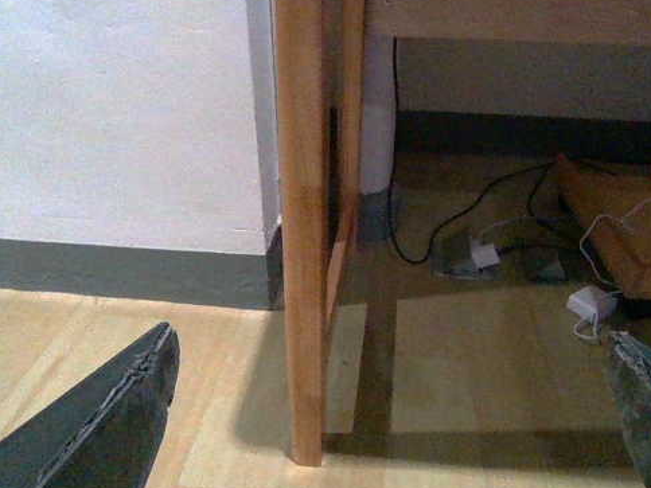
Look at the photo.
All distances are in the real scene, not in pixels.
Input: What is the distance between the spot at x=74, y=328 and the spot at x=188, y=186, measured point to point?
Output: 312mm
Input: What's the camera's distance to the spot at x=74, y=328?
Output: 873mm
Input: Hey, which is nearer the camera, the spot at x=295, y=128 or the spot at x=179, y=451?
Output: The spot at x=295, y=128
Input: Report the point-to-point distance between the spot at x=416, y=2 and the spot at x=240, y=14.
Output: 292mm
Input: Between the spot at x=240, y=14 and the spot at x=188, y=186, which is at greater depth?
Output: The spot at x=188, y=186
